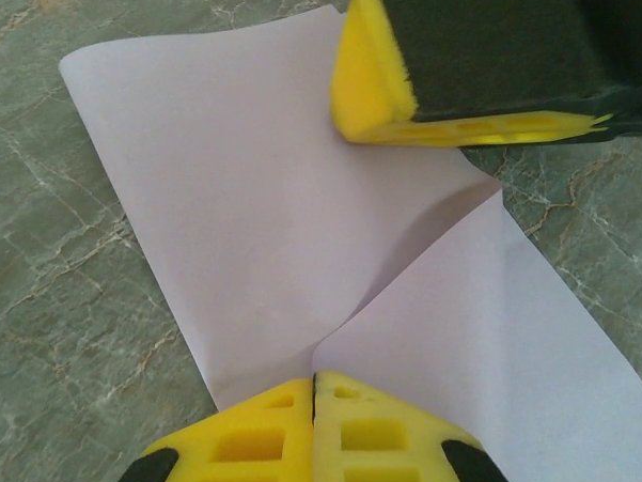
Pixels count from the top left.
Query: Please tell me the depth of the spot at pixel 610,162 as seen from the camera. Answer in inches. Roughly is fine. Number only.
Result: 5
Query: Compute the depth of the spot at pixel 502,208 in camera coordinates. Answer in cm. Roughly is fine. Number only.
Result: 12
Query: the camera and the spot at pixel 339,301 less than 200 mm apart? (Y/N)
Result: Y.
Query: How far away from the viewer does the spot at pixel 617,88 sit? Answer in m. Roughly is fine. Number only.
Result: 0.07
